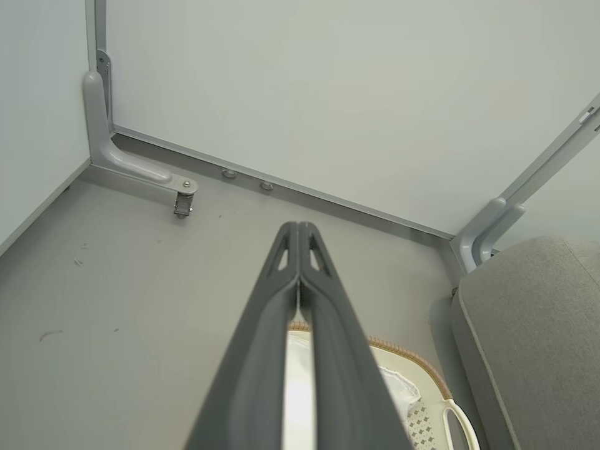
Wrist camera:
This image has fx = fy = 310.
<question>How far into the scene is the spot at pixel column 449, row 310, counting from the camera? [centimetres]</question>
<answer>approximately 79.1cm</answer>
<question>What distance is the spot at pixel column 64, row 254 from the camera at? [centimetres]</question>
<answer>approximately 53.1cm</answer>
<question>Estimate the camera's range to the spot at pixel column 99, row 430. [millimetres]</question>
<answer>approximately 378mm</answer>
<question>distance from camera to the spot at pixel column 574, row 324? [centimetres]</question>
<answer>approximately 44.0cm</answer>
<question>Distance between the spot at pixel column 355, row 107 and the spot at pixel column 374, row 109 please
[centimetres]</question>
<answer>approximately 4.0cm</answer>
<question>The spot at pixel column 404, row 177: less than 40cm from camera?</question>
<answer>no</answer>
